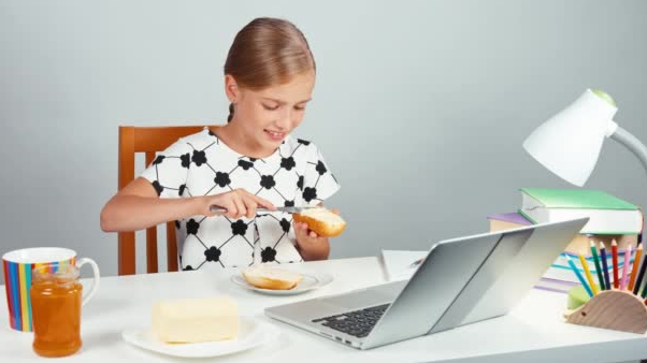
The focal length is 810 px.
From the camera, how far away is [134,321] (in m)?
1.13

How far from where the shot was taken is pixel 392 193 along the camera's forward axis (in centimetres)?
271

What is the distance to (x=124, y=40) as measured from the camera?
235 cm

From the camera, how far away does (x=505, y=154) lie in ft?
9.15

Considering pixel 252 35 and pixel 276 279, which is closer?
pixel 276 279

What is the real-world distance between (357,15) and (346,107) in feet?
0.97

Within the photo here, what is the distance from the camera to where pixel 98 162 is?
239 centimetres

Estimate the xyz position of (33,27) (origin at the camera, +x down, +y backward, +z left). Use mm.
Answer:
(-431, -2264, 809)

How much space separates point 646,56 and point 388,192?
1054 millimetres

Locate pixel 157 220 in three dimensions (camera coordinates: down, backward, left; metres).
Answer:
(0.08, -1.59, 0.33)

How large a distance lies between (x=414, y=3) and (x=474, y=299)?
67.8 inches

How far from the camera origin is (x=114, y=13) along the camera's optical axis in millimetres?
2330

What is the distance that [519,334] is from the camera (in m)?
1.11

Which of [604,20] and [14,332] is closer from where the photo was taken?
[14,332]

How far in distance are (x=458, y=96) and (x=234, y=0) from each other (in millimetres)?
813

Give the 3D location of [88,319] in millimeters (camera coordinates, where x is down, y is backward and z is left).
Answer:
(194, -1138, 330)

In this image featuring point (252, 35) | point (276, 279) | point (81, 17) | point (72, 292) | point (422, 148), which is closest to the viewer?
point (72, 292)

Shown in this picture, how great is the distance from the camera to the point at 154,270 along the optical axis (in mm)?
1716

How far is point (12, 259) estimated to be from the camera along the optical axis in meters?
1.11

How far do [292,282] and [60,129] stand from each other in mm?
1311

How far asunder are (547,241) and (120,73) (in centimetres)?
159

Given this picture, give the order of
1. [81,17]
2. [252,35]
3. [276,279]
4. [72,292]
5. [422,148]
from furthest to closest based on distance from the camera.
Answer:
[422,148]
[81,17]
[252,35]
[276,279]
[72,292]

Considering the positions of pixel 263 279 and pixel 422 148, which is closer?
pixel 263 279
